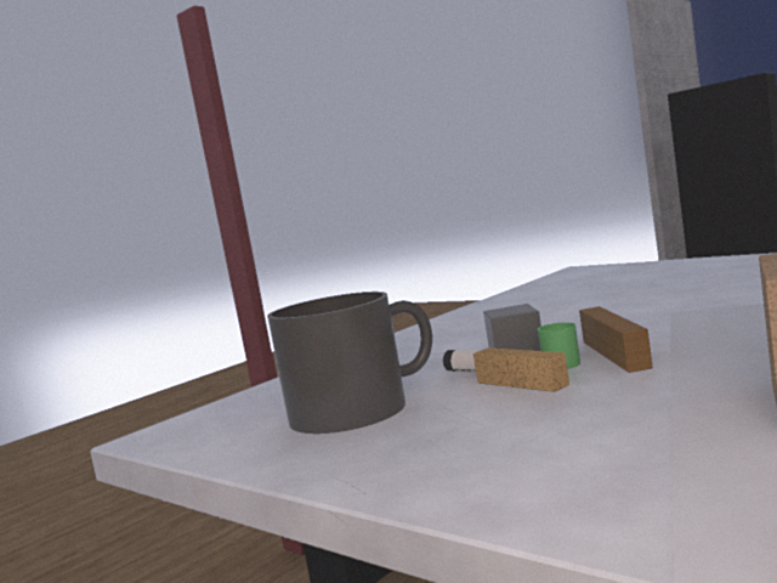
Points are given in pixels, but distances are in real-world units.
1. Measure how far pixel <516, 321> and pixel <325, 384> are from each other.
approx. 19.3 cm
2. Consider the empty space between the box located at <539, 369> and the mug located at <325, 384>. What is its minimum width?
approx. 3.4 cm
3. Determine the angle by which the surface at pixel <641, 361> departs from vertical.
approx. 0°
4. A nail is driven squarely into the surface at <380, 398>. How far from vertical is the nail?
approx. 89°
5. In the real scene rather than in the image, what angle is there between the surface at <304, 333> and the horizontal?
approx. 90°
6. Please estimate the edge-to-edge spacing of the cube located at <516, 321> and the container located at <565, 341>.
approx. 1.7 cm
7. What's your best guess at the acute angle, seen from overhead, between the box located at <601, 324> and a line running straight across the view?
approx. 88°
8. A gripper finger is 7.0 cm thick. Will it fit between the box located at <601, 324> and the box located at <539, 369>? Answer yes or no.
no
